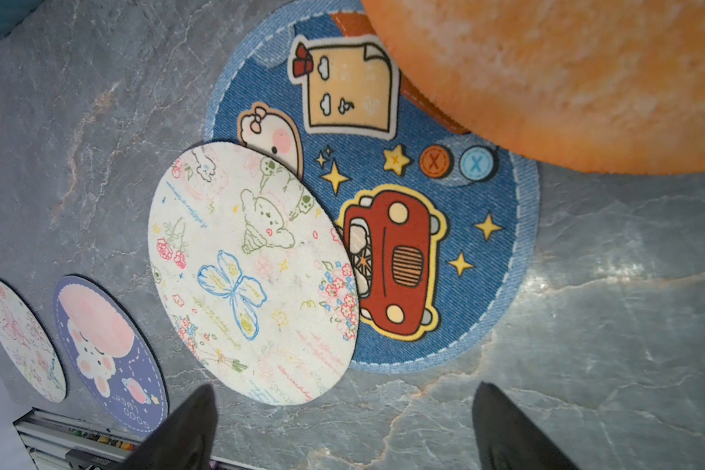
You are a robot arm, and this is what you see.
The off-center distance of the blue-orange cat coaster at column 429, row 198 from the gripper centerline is 0.038 metres right.
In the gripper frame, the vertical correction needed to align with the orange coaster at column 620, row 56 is 0.087 metres up.
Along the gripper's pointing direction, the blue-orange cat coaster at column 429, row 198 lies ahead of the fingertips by 0.070 metres.
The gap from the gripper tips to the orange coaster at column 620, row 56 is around 0.133 metres.
